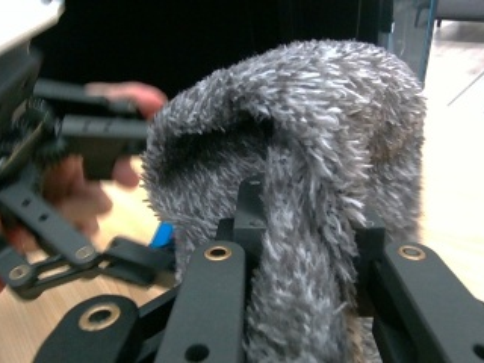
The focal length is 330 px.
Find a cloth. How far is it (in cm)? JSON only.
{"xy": [312, 152], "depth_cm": 8.0}
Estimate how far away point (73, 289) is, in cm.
28.6
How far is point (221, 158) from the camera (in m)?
0.117
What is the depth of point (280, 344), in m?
0.071
